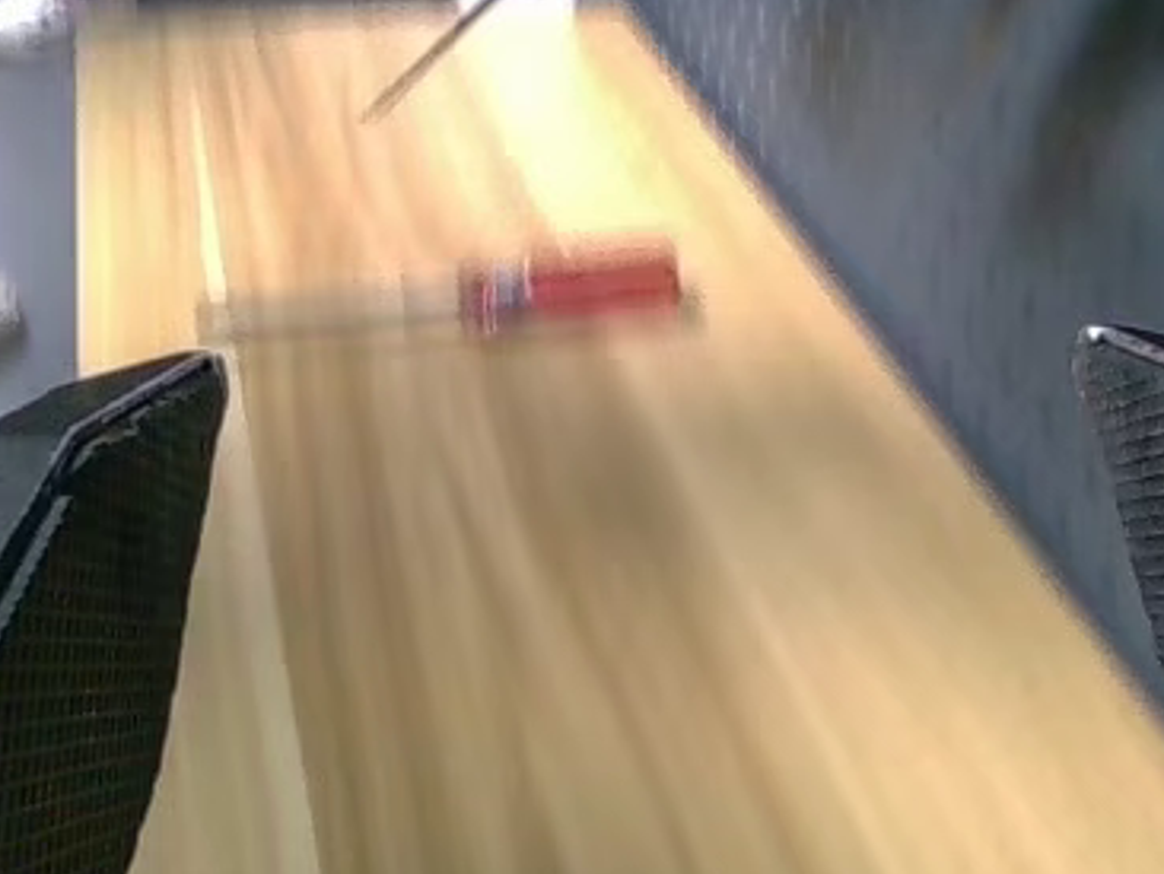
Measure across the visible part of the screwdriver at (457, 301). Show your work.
Real size ≈ 18.2 cm
Edges: (204, 335), (680, 273)
Apparent size = sqrt((680 - 204)^2 + (335 - 273)^2) = 480 px
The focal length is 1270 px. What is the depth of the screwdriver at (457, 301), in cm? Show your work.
Depth = focal length * real size / apparent size = 1270 * 18.2 / 480 = 48.2 cm
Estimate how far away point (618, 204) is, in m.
0.548
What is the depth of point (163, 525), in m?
0.088
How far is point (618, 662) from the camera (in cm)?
35.3
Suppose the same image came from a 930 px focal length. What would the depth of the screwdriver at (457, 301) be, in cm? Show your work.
Depth = focal length * real size / apparent size = 930 * 18.2 / 480 = 35.3 cm
